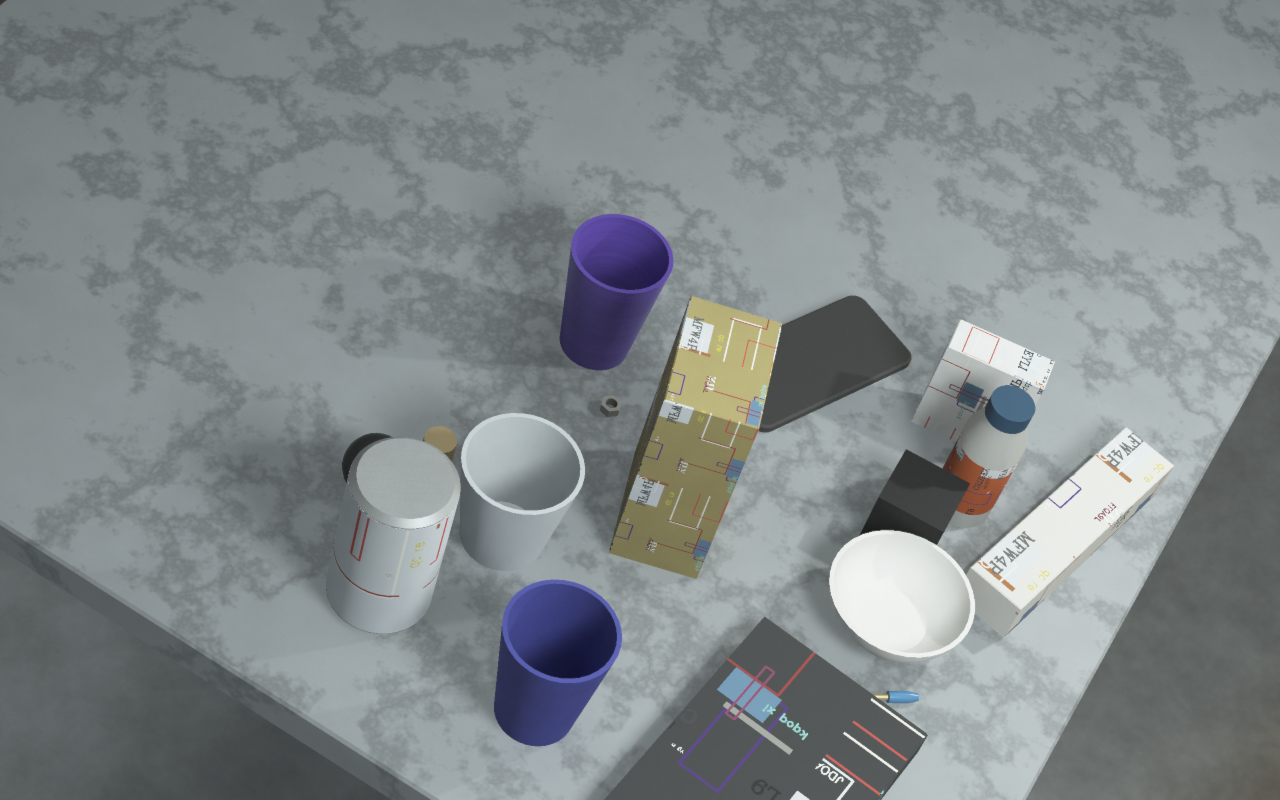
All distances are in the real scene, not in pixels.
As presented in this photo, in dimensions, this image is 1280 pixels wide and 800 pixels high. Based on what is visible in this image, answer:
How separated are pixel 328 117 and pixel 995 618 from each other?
1.948 ft

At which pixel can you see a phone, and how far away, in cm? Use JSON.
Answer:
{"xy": [829, 360], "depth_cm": 174.6}

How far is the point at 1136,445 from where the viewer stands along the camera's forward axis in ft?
5.651

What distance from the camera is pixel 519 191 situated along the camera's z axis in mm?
1793

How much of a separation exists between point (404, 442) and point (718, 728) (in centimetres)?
25.9

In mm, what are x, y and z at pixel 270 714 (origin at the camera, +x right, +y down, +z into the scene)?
(-223, 190, 1512)

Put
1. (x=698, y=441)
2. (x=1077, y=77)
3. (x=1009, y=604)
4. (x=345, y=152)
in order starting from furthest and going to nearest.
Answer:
(x=1077, y=77) > (x=345, y=152) > (x=1009, y=604) > (x=698, y=441)

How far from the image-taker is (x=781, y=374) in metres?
1.729

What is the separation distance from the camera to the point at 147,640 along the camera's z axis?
5.022ft

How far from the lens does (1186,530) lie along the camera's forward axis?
9.017ft

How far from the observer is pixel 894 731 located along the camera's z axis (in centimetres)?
155.1

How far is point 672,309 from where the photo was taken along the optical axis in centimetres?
175.5

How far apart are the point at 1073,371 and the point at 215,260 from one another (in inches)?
24.12

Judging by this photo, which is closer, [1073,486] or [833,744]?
[833,744]

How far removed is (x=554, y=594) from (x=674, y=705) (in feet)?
0.405

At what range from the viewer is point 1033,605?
1.646 metres

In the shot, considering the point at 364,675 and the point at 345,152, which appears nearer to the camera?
the point at 364,675

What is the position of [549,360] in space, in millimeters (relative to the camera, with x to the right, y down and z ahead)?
(-61, -27, 1703)
